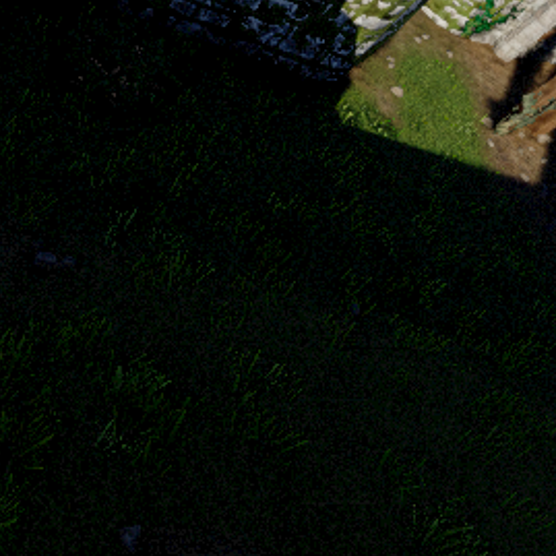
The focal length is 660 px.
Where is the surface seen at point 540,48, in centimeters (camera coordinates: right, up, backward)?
(752, 690, -2050)

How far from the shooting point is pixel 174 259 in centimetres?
1012

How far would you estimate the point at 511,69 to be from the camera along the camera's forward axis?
66.2 feet

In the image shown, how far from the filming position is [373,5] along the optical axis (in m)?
13.1

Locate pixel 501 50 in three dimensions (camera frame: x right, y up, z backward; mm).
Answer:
(6330, 6747, -20081)

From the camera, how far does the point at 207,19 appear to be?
12689mm

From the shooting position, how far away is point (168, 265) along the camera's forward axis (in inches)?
392

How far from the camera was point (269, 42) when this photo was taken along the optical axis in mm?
13537

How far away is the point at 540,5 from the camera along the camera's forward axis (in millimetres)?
19221

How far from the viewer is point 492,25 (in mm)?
19669

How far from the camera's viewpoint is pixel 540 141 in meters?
19.0
